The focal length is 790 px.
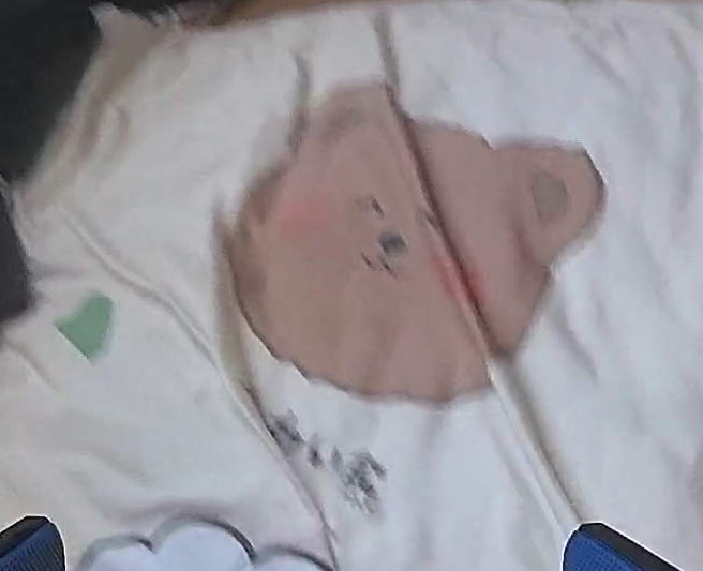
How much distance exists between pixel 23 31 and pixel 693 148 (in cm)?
51.0

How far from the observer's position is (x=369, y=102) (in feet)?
1.615

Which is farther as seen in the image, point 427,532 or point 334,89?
point 334,89

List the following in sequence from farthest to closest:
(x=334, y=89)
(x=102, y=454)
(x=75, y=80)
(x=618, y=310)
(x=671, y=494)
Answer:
(x=75, y=80) → (x=334, y=89) → (x=102, y=454) → (x=618, y=310) → (x=671, y=494)

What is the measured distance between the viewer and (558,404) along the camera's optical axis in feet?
1.083

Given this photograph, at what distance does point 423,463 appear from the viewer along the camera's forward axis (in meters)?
0.341

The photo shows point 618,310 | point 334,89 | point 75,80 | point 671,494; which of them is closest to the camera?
point 671,494

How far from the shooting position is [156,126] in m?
0.572

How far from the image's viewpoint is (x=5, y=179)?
583mm

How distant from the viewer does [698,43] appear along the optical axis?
0.422 metres

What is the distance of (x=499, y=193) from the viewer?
1.353 feet

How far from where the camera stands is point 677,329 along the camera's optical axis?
0.328m

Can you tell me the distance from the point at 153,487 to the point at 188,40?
0.387 meters

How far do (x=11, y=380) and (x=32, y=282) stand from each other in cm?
7.7

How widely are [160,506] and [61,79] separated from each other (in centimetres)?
37.6

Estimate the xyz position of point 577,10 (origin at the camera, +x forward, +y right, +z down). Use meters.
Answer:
(0.480, 0.144, -0.177)

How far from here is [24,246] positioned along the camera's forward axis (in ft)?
1.795

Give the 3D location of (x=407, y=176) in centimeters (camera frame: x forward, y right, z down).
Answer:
(43.9, 3.1, -6.0)

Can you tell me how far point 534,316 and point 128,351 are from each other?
0.771 ft

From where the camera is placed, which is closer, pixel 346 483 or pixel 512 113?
pixel 346 483

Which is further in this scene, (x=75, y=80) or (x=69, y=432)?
(x=75, y=80)

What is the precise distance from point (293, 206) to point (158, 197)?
11.2 centimetres

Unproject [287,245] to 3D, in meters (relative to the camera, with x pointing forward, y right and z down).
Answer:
(0.448, -0.035, -0.022)
